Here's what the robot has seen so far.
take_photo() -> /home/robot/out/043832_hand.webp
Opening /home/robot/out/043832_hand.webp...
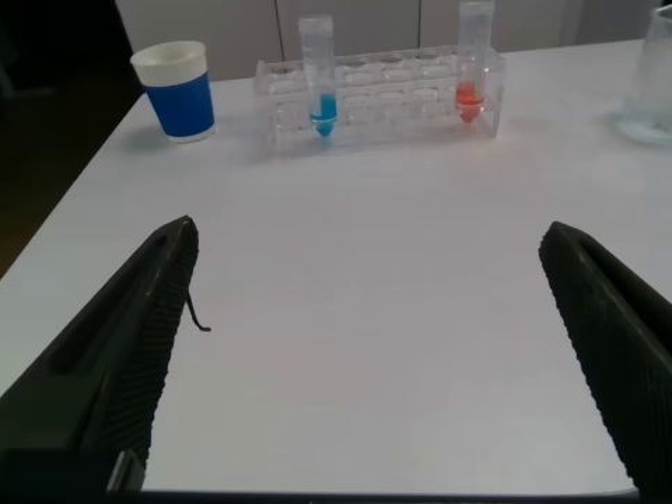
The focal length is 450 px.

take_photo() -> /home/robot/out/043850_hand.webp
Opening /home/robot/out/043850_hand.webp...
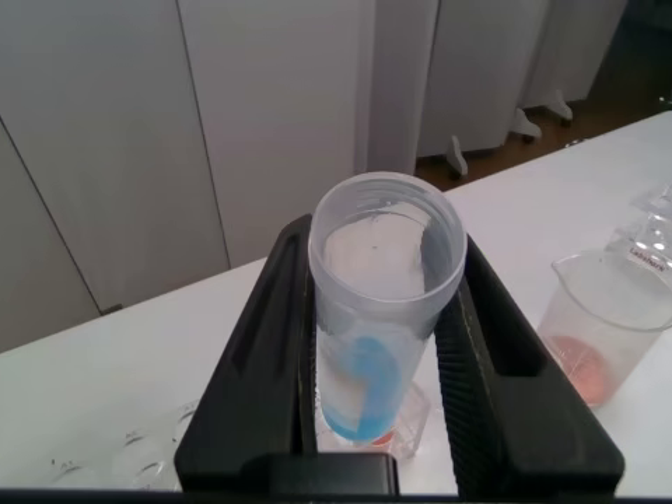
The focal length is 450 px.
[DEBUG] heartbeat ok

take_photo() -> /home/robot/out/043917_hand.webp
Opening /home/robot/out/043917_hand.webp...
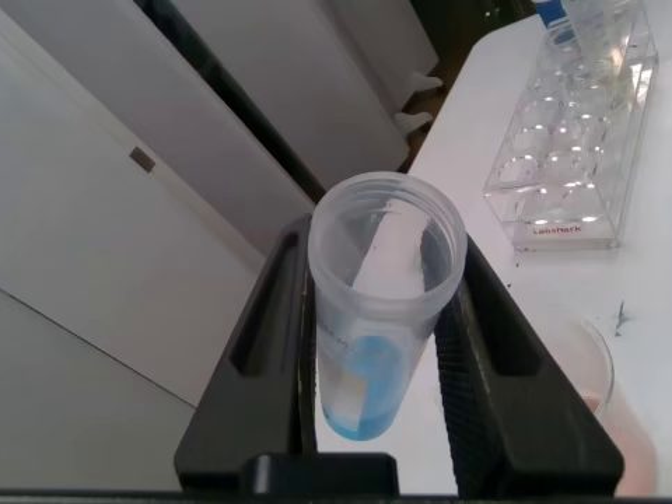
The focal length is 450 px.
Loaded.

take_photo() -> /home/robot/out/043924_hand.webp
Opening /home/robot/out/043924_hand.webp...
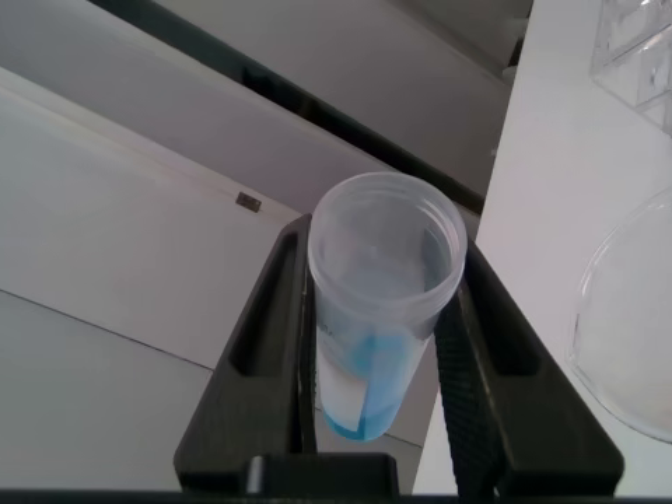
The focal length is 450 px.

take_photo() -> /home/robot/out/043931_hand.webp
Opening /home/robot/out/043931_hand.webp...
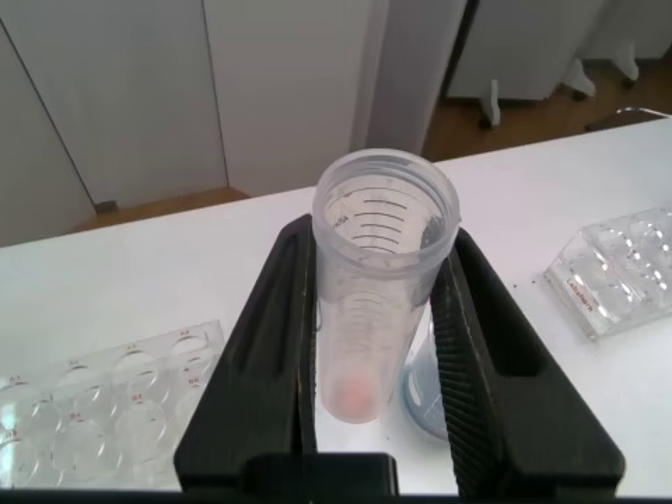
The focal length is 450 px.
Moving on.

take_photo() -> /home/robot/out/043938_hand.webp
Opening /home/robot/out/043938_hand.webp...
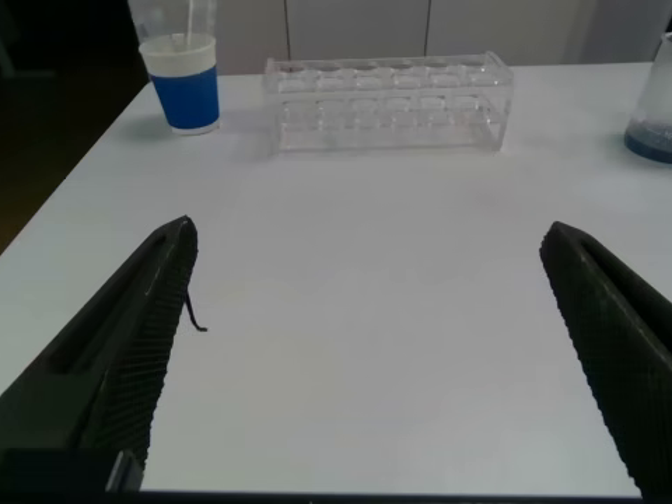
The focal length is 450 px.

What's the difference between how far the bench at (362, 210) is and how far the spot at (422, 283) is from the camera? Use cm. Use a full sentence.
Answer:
Relative to the spot at (422, 283), the bench at (362, 210) is further back by 6.8 centimeters.
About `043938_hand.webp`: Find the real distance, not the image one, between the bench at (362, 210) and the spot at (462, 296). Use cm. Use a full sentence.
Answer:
Between the bench at (362, 210) and the spot at (462, 296), the distance is 11.9 centimeters.
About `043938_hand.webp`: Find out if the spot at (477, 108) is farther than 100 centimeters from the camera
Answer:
no
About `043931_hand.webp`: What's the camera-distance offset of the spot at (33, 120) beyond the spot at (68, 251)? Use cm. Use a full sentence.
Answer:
Along the optical axis, the spot at (33, 120) is offset behind the spot at (68, 251) by 58.9 centimeters.
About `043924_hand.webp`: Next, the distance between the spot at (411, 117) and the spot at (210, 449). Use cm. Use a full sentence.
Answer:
The distance separating the spot at (411, 117) and the spot at (210, 449) is roughly 155.7 centimeters.
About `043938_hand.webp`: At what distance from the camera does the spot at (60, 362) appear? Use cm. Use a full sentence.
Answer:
In camera coordinates, the spot at (60, 362) has a depth of 7.4 centimeters.
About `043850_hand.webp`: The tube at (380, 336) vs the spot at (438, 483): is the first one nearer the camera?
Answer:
yes
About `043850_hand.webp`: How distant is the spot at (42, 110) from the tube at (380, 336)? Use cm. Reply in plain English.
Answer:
Straight-line distance, the tube at (380, 336) to the spot at (42, 110): 105.5 centimeters.
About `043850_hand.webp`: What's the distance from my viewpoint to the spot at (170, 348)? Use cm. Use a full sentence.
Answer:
From the lens, the spot at (170, 348) is about 39.1 centimeters away.
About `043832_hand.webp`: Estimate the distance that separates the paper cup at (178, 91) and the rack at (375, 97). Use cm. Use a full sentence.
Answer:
distance from the paper cup at (178, 91) to the rack at (375, 97) is roughly 20.3 centimeters
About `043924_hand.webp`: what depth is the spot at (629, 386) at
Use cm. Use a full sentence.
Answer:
In camera coordinates, the spot at (629, 386) has a depth of 12.8 centimeters.
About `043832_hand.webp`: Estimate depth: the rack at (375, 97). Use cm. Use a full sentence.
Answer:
Seen from the camera, the rack at (375, 97) lies at a depth of 43.7 centimeters.
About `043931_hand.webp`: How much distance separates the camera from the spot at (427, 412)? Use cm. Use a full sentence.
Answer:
Relative to the camera, the spot at (427, 412) sits at a depth of 33.7 centimeters.
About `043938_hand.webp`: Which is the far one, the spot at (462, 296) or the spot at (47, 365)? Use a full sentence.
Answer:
Looking at the spot at (462, 296) and the spot at (47, 365), the one further back is the spot at (462, 296).
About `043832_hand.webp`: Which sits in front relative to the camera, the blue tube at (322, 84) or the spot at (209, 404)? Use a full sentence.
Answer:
Of the blue tube at (322, 84) and the spot at (209, 404), the lower depth value goes to the spot at (209, 404).
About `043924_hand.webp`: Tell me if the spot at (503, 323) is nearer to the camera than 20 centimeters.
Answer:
yes
